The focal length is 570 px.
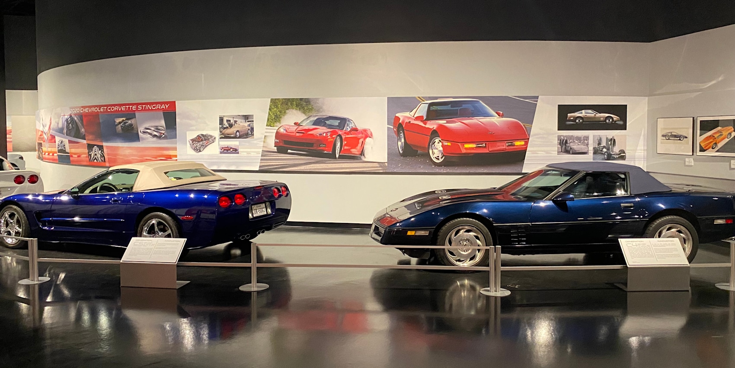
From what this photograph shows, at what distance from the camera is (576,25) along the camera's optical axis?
9.67 metres

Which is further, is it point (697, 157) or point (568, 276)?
point (697, 157)

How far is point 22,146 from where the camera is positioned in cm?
2161

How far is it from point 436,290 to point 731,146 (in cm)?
564

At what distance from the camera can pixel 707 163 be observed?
888 cm

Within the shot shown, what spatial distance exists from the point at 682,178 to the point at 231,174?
310 inches

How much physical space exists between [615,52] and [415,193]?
417 cm

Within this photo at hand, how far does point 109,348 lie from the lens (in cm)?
429

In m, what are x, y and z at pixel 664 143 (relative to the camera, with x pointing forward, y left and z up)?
(9.57, -4.97, 0.68)

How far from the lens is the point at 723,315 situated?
201 inches

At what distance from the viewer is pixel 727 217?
21.9 feet

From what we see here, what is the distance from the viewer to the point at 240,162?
10812 millimetres

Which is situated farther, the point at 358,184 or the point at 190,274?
the point at 358,184

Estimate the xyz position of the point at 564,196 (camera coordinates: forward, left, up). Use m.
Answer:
(6.34, -2.19, -0.14)

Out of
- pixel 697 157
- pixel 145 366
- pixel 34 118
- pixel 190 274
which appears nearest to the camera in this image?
pixel 145 366

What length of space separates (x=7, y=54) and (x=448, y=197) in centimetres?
2117

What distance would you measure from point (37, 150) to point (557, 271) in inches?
570

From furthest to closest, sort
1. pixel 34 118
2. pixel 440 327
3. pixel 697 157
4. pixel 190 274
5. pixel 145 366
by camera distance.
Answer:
pixel 34 118
pixel 697 157
pixel 190 274
pixel 440 327
pixel 145 366

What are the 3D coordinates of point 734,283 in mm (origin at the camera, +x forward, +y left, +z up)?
(5941, -3820, -1037)

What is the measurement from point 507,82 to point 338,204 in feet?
12.0

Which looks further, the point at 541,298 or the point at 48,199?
the point at 48,199

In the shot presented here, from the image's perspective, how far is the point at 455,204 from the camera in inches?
258

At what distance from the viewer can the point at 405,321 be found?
4.94m
